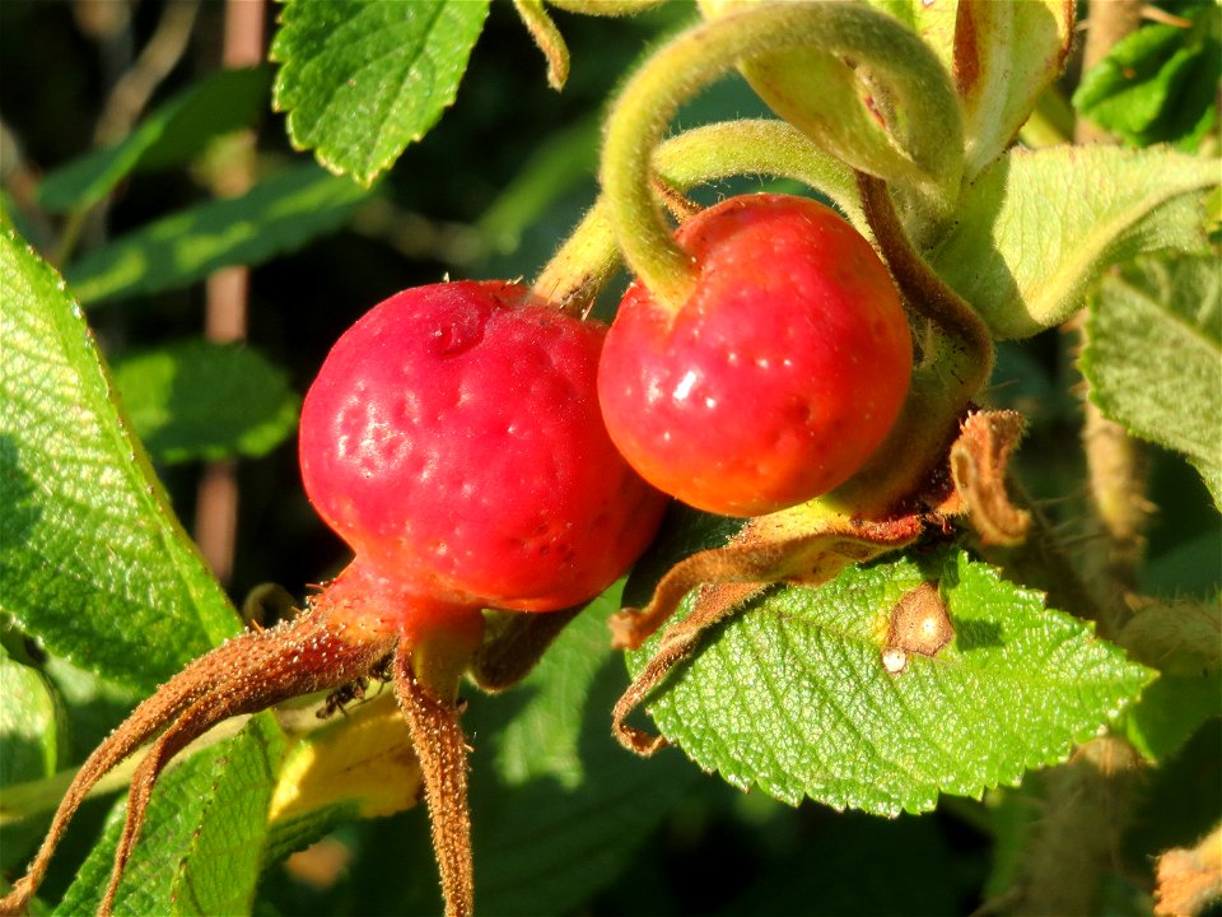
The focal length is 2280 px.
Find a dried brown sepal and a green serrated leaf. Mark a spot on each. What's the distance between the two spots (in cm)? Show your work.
Dried brown sepal: pixel (769, 562), depth ≈ 14.8 cm
Green serrated leaf: pixel (878, 721), depth ≈ 15.7 cm
Difference in the image plane ≈ 1.4 cm
Depth difference = 15.7 - 14.8 = 0.9 cm
Straight-line distance = sqrt(difference in the image plane^2 + depth difference^2) = sqrt(1.4^2 + 0.9^2) = 1.7 cm
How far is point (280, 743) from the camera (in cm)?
17.9
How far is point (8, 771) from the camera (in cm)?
19.0
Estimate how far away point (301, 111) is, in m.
0.17
